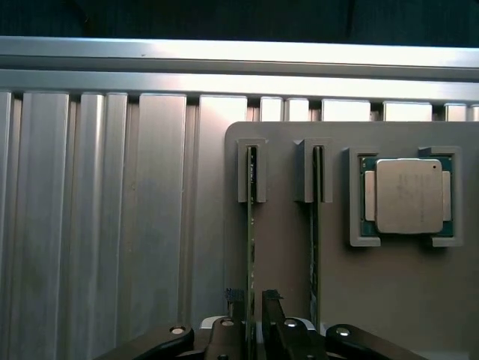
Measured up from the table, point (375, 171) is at two centimetres.
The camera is nineteen centimetres above the table.
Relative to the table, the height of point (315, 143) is three centimetres.
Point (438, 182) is two centimetres above the table.
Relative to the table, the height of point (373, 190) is two centimetres.
